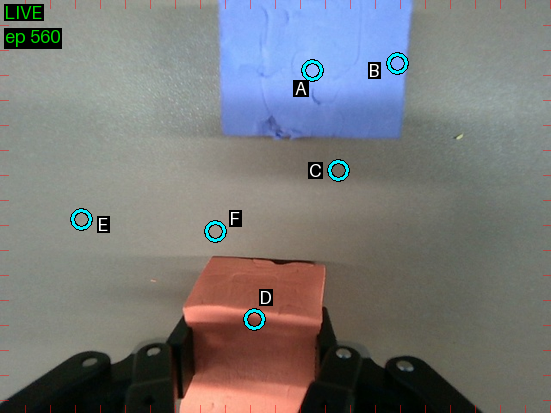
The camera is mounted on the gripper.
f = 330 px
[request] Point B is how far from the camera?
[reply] About 108 millimetres
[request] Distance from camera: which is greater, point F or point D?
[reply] Point F
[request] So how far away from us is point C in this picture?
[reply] About 175 millimetres
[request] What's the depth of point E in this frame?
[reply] About 182 millimetres
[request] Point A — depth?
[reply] About 109 millimetres
